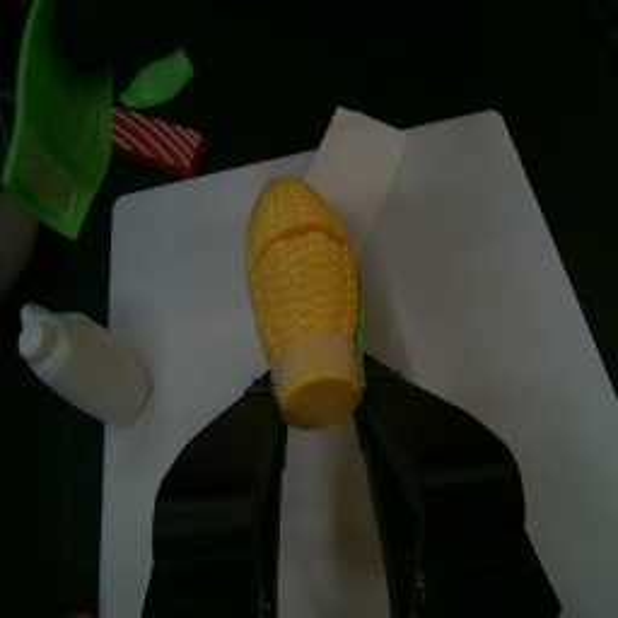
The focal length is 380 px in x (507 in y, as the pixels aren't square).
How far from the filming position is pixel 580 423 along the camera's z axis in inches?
7.59

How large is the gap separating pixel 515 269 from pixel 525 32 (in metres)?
0.153

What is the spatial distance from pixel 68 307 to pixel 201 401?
0.326 feet

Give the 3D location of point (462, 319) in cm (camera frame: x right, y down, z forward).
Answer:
(8.6, 0.3, 21.3)

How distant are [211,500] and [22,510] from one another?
0.188 m

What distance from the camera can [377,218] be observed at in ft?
0.771

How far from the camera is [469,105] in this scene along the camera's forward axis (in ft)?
0.853

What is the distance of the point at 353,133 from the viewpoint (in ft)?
0.837

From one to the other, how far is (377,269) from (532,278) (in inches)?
3.51

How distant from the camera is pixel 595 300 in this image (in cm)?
21.3

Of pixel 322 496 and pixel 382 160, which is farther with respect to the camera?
pixel 382 160

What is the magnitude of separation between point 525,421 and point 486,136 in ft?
0.464

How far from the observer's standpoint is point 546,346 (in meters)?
0.206

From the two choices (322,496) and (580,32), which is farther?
(580,32)

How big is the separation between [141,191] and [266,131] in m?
0.090

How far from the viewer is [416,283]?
221 mm

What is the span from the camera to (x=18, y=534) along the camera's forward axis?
0.192 meters

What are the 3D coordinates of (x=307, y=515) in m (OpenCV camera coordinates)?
(-0.001, 0.076, 0.187)

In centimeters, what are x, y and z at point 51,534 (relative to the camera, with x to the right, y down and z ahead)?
(-13.2, 8.5, 19.1)

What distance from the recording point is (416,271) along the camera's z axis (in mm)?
223

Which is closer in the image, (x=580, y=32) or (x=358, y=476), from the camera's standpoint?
(x=358, y=476)
